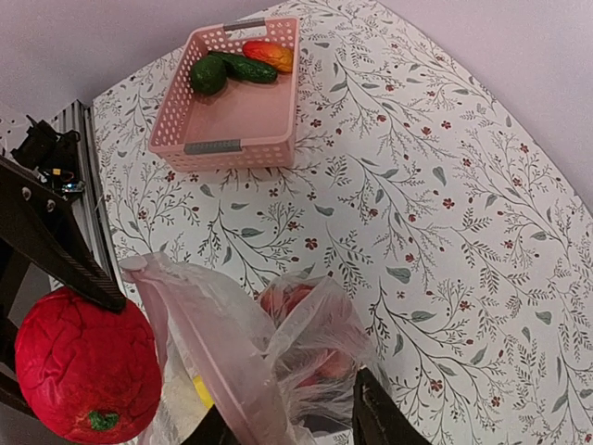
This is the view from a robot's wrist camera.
**Looking at this photo, is the spot at pixel (x=281, y=218) farther from the camera than the spot at pixel (x=89, y=409)? Return a boolean.**
true

**What is the depth value of the spot at pixel (x=233, y=191)? Answer in a sentence.**
It's 453 mm away.

**Find how much deeper the spot at pixel (x=287, y=76) is than the spot at pixel (x=235, y=164) in this image. Tell me briefly.**
Roughly 76 mm.

**Can you tell me whether the spot at pixel (x=296, y=21) or the spot at pixel (x=447, y=291) is closer to the camera? Answer in a sentence.**
The spot at pixel (x=447, y=291) sits closer.

**Could you work out the distance between the spot at pixel (x=296, y=21) and the spot at pixel (x=89, y=409)? Tell me briefly.**
Around 577 mm, point to point.

